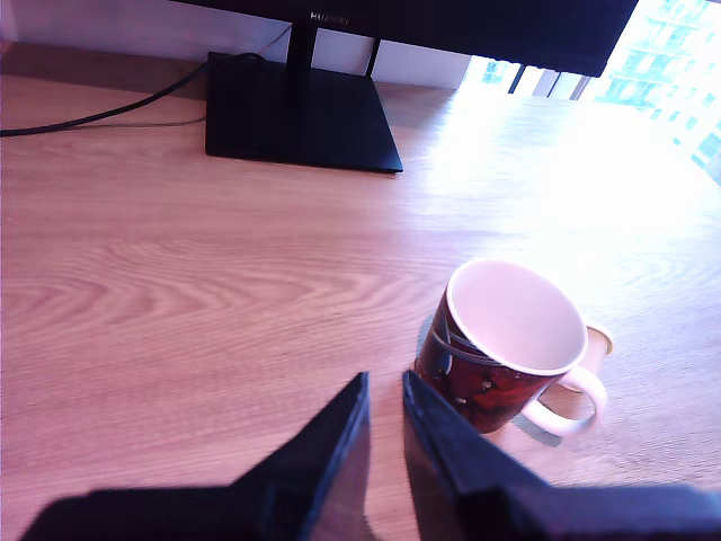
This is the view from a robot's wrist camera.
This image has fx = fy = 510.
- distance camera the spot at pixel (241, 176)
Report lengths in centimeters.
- 43.6 centimeters.
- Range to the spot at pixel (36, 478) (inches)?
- 9.6 inches.
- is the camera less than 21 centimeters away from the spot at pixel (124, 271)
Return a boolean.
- False
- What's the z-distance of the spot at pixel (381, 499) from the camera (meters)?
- 0.278 meters.
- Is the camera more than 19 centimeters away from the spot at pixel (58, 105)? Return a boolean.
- True
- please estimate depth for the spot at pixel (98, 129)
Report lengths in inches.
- 17.1 inches.
